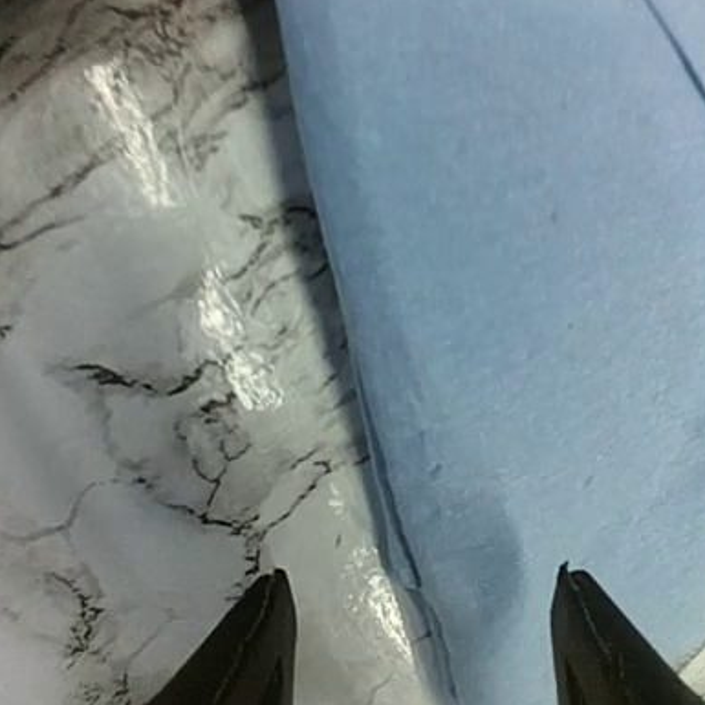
Give me the fingertip distance to the blue cloth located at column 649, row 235.
A: 8 cm
B: 5 cm
Answer: A
